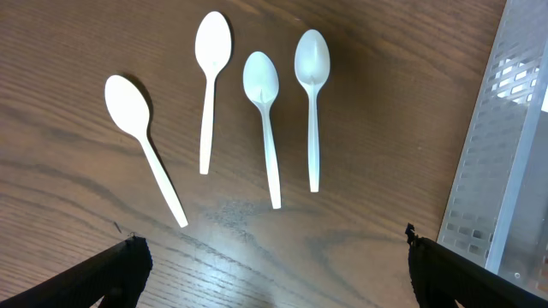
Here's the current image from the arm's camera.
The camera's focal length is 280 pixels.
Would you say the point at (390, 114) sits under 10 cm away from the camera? No.
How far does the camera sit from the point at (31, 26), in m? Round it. Roughly 0.29 m.
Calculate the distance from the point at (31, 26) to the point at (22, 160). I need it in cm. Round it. Roughly 14 cm.
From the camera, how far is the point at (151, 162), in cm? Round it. Roughly 29 cm.
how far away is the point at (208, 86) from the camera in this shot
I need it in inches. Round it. Roughly 12 in.
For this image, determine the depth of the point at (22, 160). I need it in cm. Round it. Roughly 28 cm.
